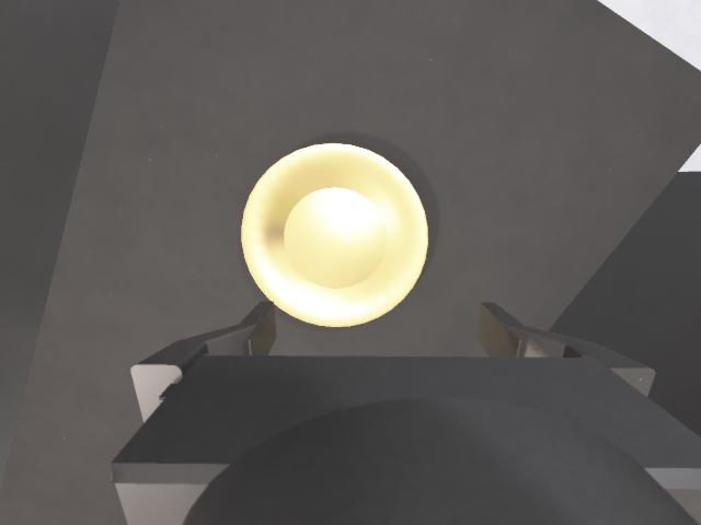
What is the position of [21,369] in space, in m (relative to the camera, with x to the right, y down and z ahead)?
(-0.777, 0.252, 0.692)

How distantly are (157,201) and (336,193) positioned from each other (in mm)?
236

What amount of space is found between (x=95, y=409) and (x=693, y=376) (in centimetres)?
88.8

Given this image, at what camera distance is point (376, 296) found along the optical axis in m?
0.396

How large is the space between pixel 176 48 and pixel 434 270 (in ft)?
1.335

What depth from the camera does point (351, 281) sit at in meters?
0.400

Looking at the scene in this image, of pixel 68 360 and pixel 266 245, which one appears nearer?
pixel 266 245

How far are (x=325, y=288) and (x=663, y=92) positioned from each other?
1.489ft

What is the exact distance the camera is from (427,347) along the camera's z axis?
429 millimetres

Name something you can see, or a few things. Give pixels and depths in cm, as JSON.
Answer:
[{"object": "plate", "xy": [334, 235], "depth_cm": 38.3}]

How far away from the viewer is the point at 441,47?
1.066ft

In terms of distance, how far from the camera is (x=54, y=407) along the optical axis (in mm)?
482

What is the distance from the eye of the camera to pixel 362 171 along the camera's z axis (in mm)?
351

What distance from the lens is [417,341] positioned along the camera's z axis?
42.7 cm

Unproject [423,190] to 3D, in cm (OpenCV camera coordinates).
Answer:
(9.1, -9.0, 36.8)

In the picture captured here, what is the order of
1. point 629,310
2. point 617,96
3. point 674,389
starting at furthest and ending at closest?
point 629,310 > point 674,389 > point 617,96

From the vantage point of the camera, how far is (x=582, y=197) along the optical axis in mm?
364

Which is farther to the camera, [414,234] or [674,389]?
[674,389]
